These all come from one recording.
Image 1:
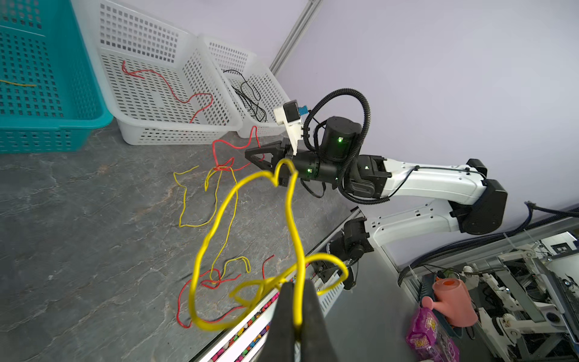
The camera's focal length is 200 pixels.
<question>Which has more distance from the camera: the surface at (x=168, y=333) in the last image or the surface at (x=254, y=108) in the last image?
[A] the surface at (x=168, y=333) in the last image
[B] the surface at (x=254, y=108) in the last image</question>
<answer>[B] the surface at (x=254, y=108) in the last image</answer>
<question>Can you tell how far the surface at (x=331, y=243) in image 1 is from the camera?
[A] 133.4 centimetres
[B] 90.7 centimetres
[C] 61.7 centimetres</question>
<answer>[C] 61.7 centimetres</answer>
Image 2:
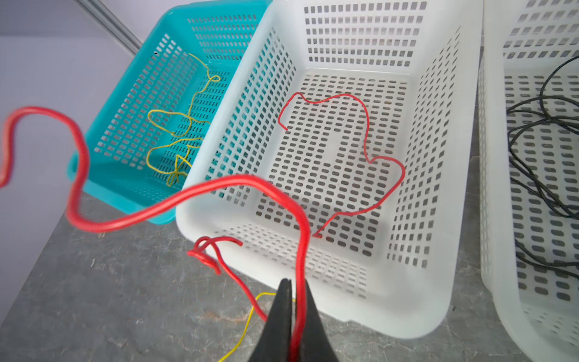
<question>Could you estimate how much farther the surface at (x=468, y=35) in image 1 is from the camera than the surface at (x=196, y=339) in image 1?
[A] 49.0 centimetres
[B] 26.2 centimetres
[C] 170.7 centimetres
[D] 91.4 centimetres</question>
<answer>[B] 26.2 centimetres</answer>
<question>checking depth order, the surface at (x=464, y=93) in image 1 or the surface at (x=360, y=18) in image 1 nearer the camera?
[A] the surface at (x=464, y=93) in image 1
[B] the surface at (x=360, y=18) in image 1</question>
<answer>[A] the surface at (x=464, y=93) in image 1</answer>
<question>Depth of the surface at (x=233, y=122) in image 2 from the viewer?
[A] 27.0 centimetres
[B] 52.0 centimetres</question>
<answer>[A] 27.0 centimetres</answer>
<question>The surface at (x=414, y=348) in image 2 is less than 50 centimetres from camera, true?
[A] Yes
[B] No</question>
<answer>[A] Yes</answer>
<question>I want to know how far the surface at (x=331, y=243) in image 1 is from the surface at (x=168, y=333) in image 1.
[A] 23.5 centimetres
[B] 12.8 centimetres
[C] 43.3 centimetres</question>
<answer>[C] 43.3 centimetres</answer>
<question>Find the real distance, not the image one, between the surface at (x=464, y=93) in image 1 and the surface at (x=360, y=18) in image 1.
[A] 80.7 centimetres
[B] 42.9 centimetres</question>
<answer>[B] 42.9 centimetres</answer>
